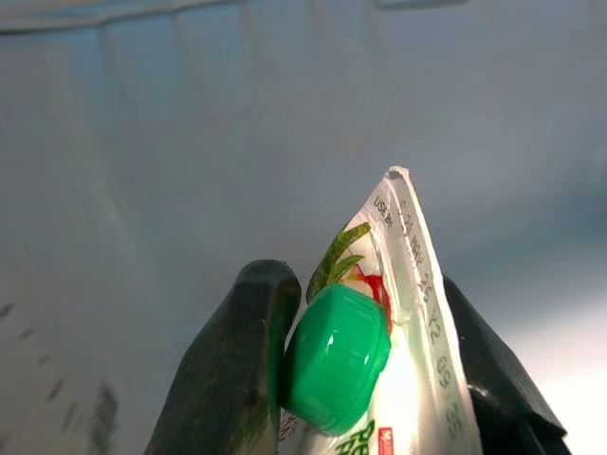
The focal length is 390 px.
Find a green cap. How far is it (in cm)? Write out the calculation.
Location: (336, 357)
Edges: (308, 422), (363, 293)
Span in pixels = √((363 − 308)² + (422 − 293)²) = 140 px
True span ≈ 2.5 cm
Depth = focal length × true span / span in pixels = 390 × 2.5 / 140 = 7.0 cm
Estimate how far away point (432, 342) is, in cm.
6.4
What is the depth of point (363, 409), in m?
0.067
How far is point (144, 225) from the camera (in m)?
0.197
